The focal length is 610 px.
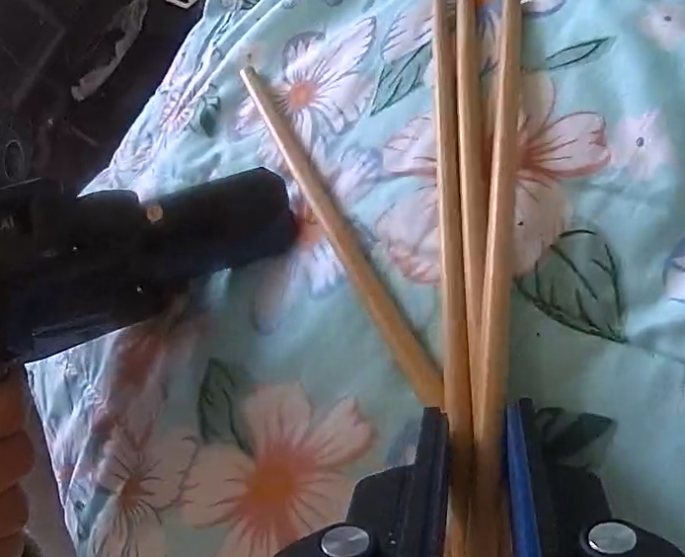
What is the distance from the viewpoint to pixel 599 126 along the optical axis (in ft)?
0.46

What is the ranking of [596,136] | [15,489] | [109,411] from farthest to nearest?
[109,411], [15,489], [596,136]

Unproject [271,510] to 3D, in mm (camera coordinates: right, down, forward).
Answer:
(-21, 63, 158)

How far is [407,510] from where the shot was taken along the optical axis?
9.2 cm

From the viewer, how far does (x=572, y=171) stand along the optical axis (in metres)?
0.14

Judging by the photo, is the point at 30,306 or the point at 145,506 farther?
the point at 145,506

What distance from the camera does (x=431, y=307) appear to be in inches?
6.07

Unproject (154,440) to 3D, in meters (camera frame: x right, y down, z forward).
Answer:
(-0.069, 0.057, 0.206)

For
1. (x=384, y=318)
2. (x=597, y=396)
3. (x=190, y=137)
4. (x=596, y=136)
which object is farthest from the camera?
(x=190, y=137)

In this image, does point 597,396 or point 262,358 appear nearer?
point 597,396

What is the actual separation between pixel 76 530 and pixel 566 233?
216 millimetres

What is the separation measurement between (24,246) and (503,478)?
129mm

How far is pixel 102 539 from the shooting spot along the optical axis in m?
0.20

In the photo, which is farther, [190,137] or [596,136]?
[190,137]

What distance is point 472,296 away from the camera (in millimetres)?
143

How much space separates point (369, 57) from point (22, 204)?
13.2cm

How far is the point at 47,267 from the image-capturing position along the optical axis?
14.9cm

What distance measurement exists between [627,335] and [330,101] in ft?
0.46

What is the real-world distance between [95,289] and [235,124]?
0.373 ft

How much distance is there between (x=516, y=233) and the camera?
5.74 inches

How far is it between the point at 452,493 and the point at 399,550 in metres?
0.04

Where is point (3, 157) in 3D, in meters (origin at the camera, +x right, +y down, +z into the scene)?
(-0.143, -0.048, 0.220)

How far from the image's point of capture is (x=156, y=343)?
22.9 centimetres
